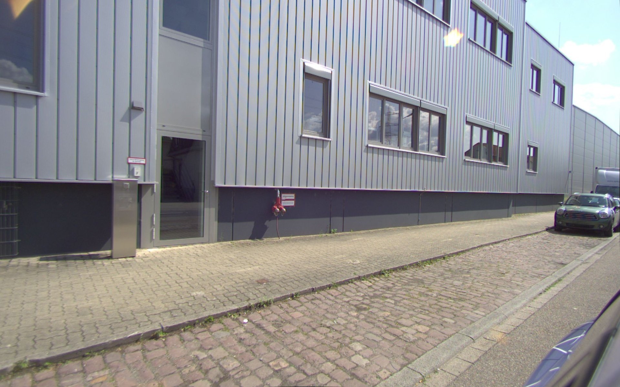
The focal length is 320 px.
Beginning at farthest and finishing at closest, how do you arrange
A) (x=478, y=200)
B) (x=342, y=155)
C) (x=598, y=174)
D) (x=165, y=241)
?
(x=598, y=174) → (x=478, y=200) → (x=342, y=155) → (x=165, y=241)

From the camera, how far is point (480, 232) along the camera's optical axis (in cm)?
1053

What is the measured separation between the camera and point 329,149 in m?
8.73

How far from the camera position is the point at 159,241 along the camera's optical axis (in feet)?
20.5

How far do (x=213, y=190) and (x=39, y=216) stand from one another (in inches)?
114

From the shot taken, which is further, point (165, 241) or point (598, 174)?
point (598, 174)

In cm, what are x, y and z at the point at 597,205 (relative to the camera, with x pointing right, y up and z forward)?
(1135, -60, 1248)

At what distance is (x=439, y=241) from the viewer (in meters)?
8.56

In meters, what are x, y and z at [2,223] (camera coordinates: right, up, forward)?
(-4.64, -0.50, 4.90)

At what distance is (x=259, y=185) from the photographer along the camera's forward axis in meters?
7.47

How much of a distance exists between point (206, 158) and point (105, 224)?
2182mm

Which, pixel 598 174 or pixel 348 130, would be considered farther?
pixel 598 174

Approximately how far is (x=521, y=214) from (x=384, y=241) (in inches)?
565

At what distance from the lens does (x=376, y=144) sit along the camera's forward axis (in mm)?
10059

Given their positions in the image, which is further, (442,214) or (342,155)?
(442,214)

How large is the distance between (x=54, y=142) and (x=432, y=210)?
11.4 meters

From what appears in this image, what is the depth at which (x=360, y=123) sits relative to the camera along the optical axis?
942 cm

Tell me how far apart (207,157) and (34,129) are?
2.83 m

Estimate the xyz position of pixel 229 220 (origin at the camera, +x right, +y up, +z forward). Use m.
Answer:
(-1.73, -0.66, 7.23)

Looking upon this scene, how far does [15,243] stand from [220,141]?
3740mm

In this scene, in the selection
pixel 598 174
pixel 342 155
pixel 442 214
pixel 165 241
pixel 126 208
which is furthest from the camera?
pixel 598 174

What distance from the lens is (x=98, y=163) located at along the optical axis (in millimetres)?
5403

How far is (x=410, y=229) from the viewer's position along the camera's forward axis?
10.7 metres
